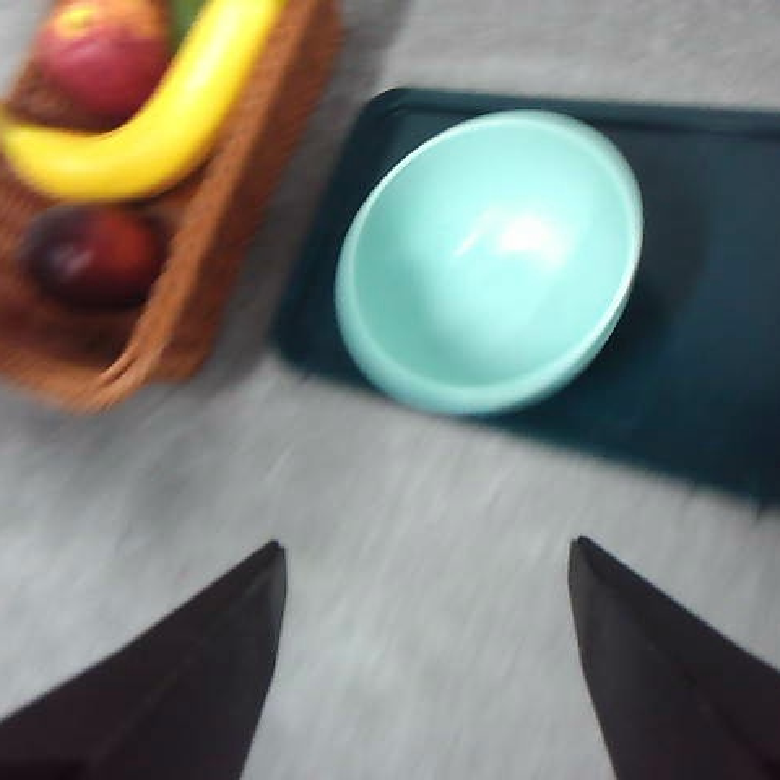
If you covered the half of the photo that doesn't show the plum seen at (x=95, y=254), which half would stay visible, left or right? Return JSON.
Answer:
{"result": "left"}
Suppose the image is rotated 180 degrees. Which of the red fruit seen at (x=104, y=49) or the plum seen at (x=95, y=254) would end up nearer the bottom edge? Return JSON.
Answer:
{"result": "the red fruit"}
